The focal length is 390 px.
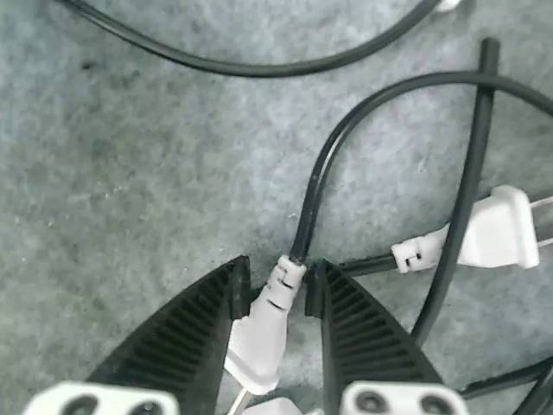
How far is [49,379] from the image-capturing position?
0.474ft

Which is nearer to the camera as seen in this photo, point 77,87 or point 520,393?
point 77,87

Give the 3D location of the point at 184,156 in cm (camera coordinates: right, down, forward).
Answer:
(-2.8, -1.5, 12.6)

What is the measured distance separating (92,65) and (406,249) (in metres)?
0.11

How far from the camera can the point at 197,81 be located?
120mm

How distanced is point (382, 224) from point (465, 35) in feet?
0.20

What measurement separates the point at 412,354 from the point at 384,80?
0.08 metres

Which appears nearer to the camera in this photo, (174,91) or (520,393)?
(174,91)

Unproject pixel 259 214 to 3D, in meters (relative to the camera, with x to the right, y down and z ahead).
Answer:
(-0.004, 0.004, 0.130)

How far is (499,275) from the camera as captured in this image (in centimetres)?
13.2

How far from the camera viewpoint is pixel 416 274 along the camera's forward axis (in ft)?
0.44

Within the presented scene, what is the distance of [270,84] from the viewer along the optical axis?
0.12 meters

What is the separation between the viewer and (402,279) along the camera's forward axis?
136mm

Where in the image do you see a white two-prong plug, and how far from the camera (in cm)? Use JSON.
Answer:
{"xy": [263, 324], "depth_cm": 13.2}

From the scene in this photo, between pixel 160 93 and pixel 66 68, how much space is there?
0.03 meters

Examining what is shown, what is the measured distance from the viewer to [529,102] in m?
0.12

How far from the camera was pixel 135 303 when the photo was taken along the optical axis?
0.14m
